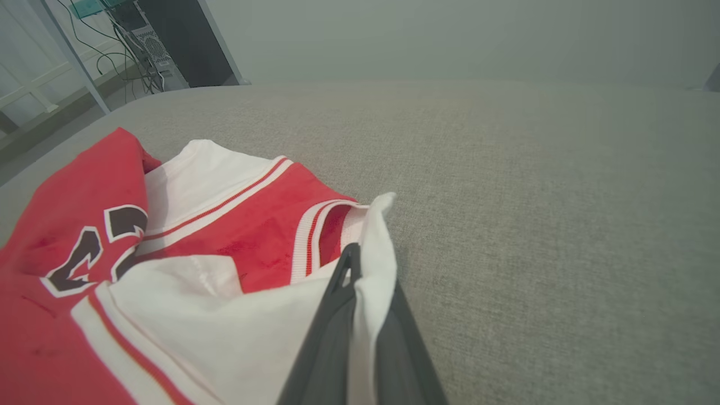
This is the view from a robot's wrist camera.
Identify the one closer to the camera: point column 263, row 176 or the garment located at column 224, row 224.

the garment located at column 224, row 224

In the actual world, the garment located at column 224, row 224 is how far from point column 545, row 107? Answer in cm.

24.7 cm

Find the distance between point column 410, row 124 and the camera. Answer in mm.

226 mm

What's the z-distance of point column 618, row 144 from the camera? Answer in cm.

17.0 cm

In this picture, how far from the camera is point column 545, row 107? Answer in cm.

21.3 cm

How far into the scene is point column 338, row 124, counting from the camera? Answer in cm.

24.7 cm

